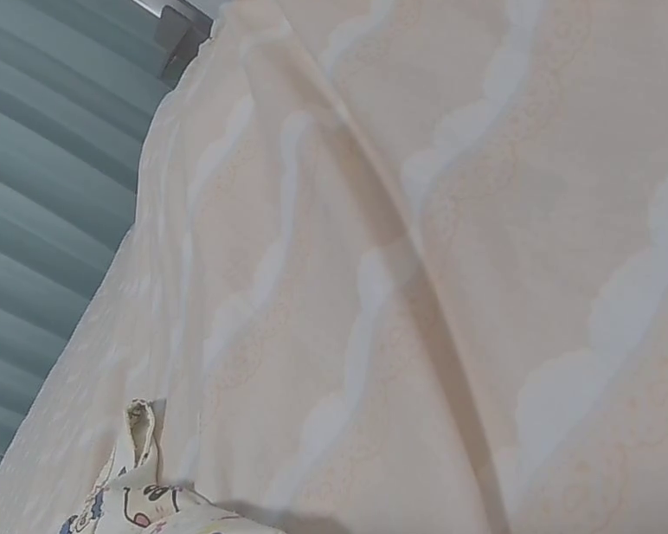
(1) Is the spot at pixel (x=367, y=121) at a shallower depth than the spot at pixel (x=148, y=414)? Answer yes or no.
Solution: yes
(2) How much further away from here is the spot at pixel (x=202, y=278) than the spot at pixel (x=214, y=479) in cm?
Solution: My estimate is 6.2 cm.
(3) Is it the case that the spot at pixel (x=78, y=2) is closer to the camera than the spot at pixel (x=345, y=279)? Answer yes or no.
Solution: no
